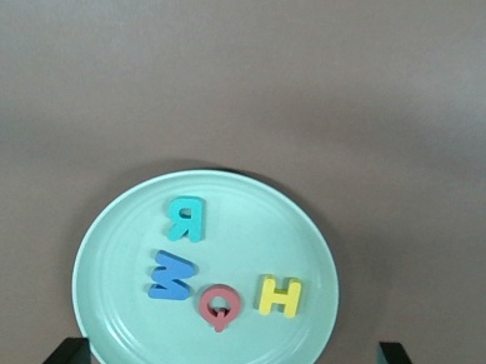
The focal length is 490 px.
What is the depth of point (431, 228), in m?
0.384
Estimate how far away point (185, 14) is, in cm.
33.9
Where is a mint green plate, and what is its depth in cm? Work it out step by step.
Position in the image: (156, 345)
Edge pixels: (73, 290), (337, 290)
Span in the image = 337 − 73 = 264 px
Physical span ≈ 19.9 cm
Depth = focal length × physical span ÷ span in the image = 490 × 19.9 ÷ 264 = 36.9 cm
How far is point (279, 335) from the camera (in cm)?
39.5
